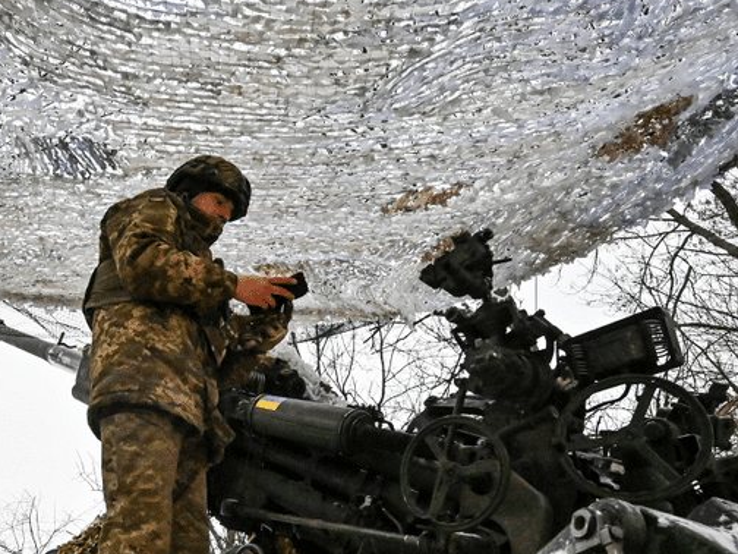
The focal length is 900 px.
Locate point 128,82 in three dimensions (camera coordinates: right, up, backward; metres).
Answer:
(-0.76, 0.61, -2.80)

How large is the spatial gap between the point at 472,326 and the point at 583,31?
91 cm

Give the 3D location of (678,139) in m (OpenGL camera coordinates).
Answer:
(1.05, 0.46, -3.36)

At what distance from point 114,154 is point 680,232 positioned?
4969 mm

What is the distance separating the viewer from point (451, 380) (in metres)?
2.96

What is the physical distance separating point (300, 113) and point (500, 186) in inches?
33.1

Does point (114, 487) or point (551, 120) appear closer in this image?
point (114, 487)

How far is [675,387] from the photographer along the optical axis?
2360 millimetres

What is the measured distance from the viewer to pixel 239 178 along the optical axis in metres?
2.85

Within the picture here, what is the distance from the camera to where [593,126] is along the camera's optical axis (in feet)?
10.6

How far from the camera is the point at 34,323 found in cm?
444

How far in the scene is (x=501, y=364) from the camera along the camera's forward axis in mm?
2512

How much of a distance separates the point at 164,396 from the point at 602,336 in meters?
1.23

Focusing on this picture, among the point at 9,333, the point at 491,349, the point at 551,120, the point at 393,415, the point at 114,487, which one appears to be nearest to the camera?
the point at 114,487

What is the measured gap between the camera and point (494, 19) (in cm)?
270

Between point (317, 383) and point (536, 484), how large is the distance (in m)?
1.76

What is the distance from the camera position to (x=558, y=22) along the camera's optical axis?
2746 millimetres

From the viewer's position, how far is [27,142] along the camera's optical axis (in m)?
3.03

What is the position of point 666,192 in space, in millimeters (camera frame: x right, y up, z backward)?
(1088, 301, -3582)

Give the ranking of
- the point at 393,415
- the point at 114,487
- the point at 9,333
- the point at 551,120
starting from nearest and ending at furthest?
the point at 114,487 < the point at 551,120 < the point at 9,333 < the point at 393,415

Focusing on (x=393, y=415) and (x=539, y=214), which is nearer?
(x=539, y=214)

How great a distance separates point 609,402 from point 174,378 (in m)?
1.15

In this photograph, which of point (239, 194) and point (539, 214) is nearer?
point (239, 194)
